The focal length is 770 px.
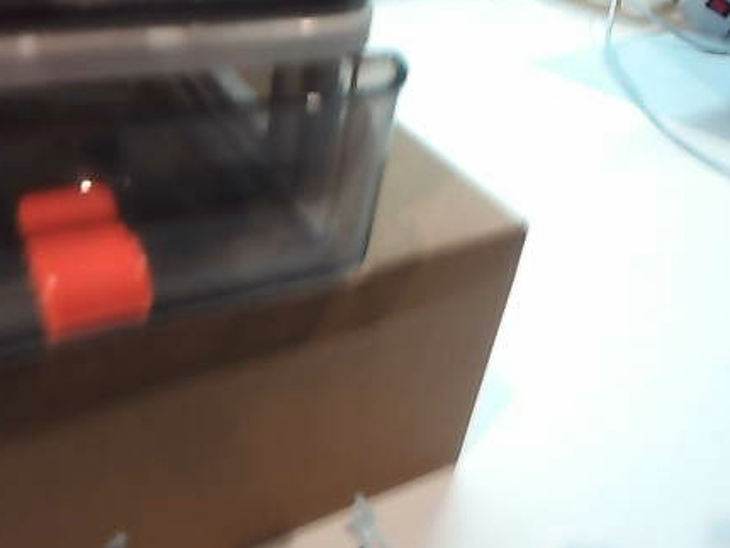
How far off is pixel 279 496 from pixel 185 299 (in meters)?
0.083

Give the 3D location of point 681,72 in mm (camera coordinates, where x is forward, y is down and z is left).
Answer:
(594, -151, -236)

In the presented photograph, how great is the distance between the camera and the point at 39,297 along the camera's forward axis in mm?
119

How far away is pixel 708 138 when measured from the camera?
49.8 cm

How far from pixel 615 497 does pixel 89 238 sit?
193 mm

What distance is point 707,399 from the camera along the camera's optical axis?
0.973 feet

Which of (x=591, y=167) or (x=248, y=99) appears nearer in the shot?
(x=248, y=99)

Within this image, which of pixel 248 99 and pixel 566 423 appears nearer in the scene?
pixel 248 99

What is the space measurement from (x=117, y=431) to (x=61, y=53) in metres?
0.082

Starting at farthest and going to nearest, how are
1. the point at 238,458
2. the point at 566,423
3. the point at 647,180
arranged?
the point at 647,180 > the point at 566,423 > the point at 238,458

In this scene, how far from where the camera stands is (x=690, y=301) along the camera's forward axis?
0.348m

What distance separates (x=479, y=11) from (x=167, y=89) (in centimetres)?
58.6

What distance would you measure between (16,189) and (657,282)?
298 mm

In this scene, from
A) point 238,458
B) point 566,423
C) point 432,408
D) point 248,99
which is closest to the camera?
point 248,99

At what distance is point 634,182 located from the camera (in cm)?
43.7

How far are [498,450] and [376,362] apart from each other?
0.084 m

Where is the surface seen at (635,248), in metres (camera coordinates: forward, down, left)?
(0.378, -0.012, -0.129)

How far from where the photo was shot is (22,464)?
154 mm

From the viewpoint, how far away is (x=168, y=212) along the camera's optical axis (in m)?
0.141

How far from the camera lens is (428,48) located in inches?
22.73

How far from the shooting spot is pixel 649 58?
61.2cm

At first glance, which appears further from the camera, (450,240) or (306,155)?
(450,240)

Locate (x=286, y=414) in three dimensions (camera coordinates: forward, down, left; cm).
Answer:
(19.0, 3.5, 2.0)
